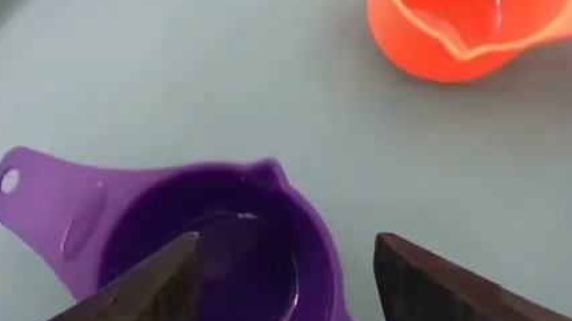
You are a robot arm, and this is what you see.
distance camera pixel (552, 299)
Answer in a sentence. Pixel (552, 299) has a depth from the camera of 0.190 metres.
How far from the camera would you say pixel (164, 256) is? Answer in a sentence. The camera is separated from pixel (164, 256) by 0.087 metres.
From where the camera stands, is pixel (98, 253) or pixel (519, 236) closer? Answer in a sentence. Of pixel (98, 253) and pixel (519, 236), the shallower in depth is pixel (98, 253).
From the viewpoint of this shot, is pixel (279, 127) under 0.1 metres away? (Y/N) N.
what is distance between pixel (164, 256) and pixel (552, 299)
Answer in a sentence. A straight line from pixel (164, 256) to pixel (552, 299) would be 0.177 metres long.
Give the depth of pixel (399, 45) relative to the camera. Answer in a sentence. Pixel (399, 45) lies at roughly 0.192 metres from the camera.
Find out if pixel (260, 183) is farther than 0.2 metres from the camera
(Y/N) N.
